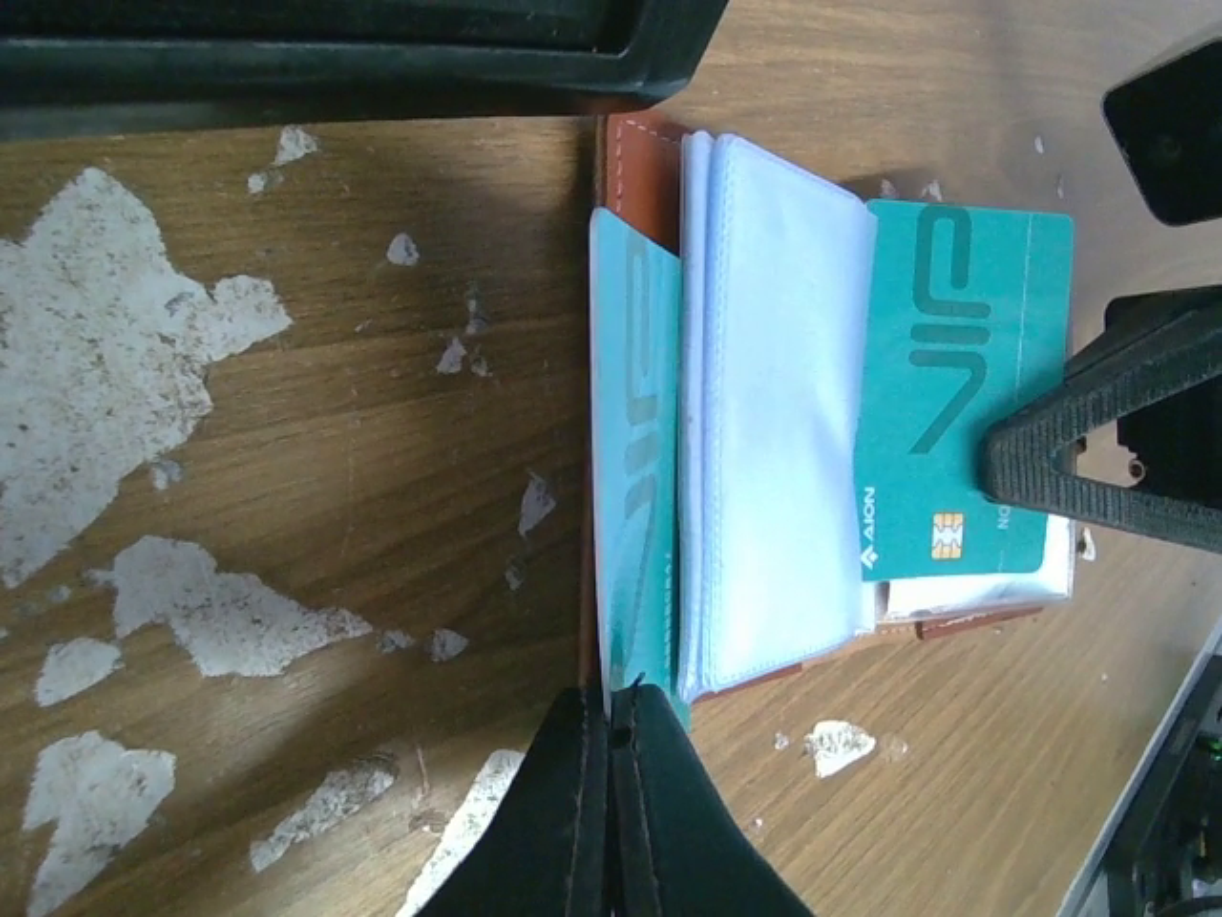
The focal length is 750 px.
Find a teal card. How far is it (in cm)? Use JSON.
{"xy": [969, 291], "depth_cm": 17.1}
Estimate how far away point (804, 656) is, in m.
0.15
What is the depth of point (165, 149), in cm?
8.4
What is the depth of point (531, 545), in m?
0.12
